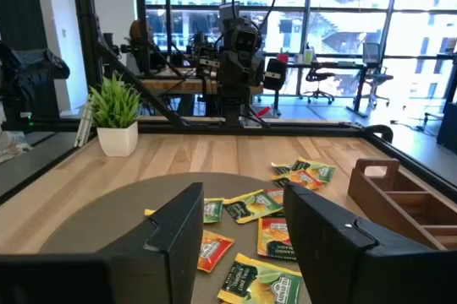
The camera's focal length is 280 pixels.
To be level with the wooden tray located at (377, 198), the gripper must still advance 9.5 inches.
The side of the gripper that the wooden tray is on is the right.
